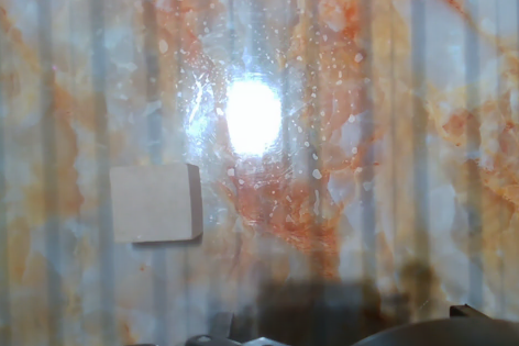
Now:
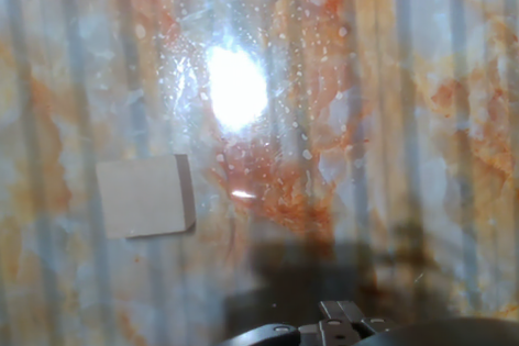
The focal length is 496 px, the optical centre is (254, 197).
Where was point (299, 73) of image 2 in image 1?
[314, 94]
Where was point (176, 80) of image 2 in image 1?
[194, 94]
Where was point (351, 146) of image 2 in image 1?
[361, 168]
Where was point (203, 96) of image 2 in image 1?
[219, 111]
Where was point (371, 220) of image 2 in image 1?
[377, 243]
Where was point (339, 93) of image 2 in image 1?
[351, 117]
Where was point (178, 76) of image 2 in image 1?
[196, 90]
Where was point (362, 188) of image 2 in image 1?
[370, 211]
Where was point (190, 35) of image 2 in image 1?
[211, 52]
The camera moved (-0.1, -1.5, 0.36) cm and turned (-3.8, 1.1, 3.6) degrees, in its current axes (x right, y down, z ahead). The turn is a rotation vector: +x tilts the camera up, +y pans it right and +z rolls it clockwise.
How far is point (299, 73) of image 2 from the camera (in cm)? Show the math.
Match in image 1: (314, 94)
Lens distortion: small
Without the rotation = (314, 94) rotated by (3.8, -1.1, -3.6) degrees = (298, 56)
Disparity in y = 56 − 73 = -17 px
Pixels from centre = 56 − 197 = -141 px
Depth = (focal length × move down − pixels from centre × move ahead) / disparity = (496 × (-1.5) − (-141) × 0.36) / (-17) = (-744 − (-50.76)) / (-17) = -693.24 / (-17) = 40.8 cm
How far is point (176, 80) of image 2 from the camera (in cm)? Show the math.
Match in image 1: (194, 94)
Lens distortion: small
Without the rotation = (194, 94) rotated by (3.8, -1.1, -3.6) degrees = (176, 63)
Disparity in y = 63 − 80 = -17 px
Pixels from centre = 63 − 197 = -134 px
Depth = (focal length × move down − pixels from centre × move ahead) / disparity = (496 × (-1.5) − (-134) × 0.36) / (-17) = (-744 − (-48.24)) / (-17) = -695.76 / (-17) = 40.9 cm
